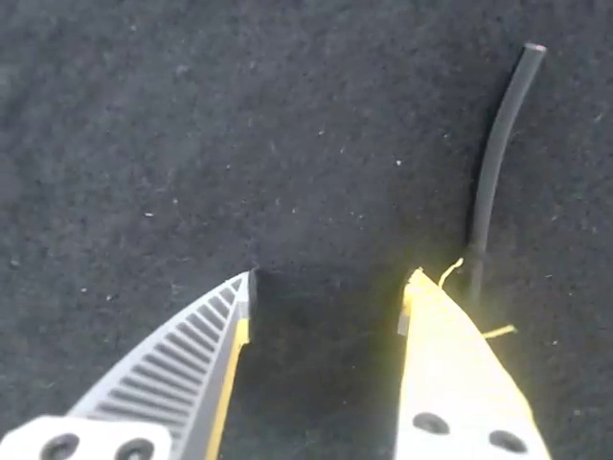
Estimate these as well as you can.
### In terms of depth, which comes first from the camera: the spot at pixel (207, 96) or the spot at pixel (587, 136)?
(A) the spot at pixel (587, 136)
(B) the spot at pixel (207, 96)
(B) the spot at pixel (207, 96)

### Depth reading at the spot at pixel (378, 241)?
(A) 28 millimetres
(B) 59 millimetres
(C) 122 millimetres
(C) 122 millimetres

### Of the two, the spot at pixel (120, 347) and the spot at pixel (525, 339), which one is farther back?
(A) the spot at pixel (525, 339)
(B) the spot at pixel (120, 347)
(A) the spot at pixel (525, 339)

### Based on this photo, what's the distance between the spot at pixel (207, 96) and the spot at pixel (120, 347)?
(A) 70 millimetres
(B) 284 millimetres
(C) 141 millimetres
(A) 70 millimetres

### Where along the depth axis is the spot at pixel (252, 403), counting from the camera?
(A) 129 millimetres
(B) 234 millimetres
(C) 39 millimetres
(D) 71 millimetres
(A) 129 millimetres

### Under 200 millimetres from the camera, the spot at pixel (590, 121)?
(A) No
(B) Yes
(B) Yes

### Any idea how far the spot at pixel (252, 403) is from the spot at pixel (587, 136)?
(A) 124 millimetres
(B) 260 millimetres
(A) 124 millimetres

